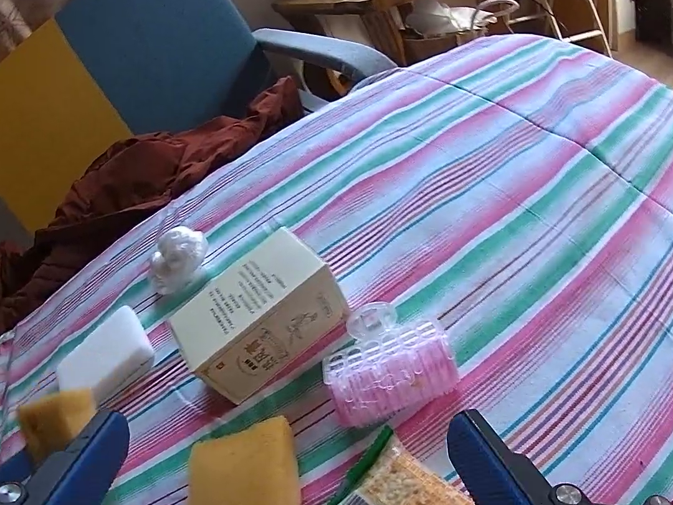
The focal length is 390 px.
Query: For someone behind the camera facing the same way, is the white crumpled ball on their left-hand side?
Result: yes
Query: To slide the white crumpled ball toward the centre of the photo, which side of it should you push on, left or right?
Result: left
